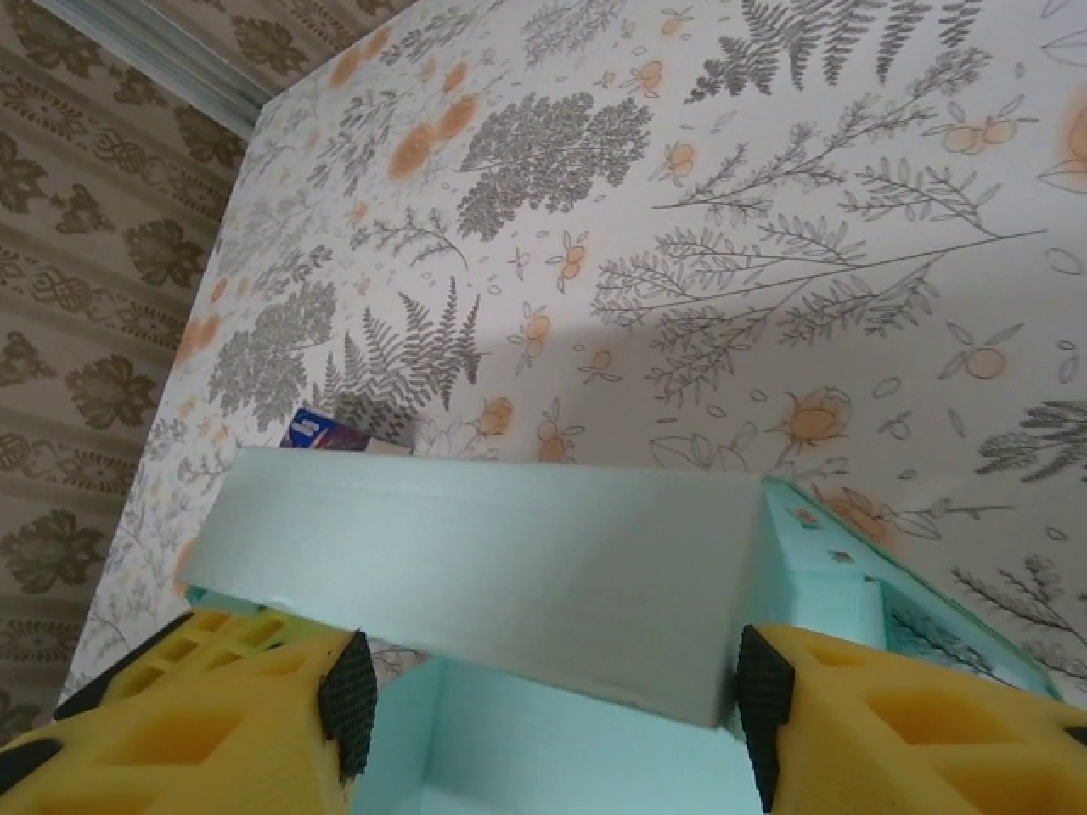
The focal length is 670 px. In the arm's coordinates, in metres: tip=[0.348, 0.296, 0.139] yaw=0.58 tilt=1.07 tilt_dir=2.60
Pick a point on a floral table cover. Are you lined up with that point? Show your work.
Floral table cover: at (756, 236)
Spot straight below the gripper: (590, 663)
Offset right in the image ≈ 0.005 m
Offset up in the image ≈ 0.155 m
Image right, in the arm's axes = (cos(yaw), sin(yaw)) = (cos(0.58), sin(0.58)) = (0.836, 0.548)
Image up, in the arm's axes = (-sin(yaw), cos(yaw)) = (-0.548, 0.836)
Move = offset right × image right + offset up × image up = 0.005 × (0.836, 0.548) + 0.155 × (-0.548, 0.836) = (-0.081, 0.132) m
New position = tip + move = (0.348, 0.296) + (-0.081, 0.132) = (0.267, 0.428) m
Distance to move = √((-0.081)² + 0.132²) = 0.155 m
Lined up (within 0.02 m)? 0.155 ≥ 0.02, so no
